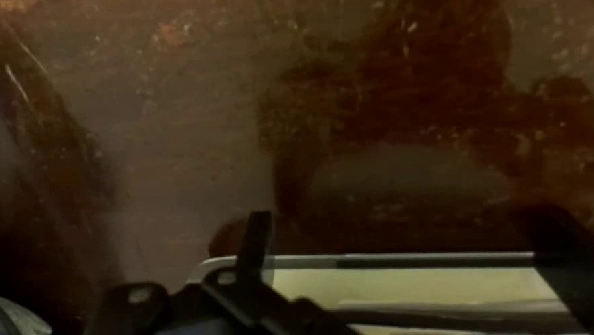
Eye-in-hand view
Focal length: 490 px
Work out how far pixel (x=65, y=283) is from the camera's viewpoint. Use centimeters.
20.6 centimeters.
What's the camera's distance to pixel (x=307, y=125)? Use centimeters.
15.4 centimeters from the camera.
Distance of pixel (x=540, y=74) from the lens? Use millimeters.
135 millimeters or so.
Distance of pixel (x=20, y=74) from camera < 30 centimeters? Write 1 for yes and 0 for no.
1
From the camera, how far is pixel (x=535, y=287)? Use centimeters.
I'd say 15.9 centimeters.
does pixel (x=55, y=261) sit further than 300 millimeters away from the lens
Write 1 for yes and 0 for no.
0
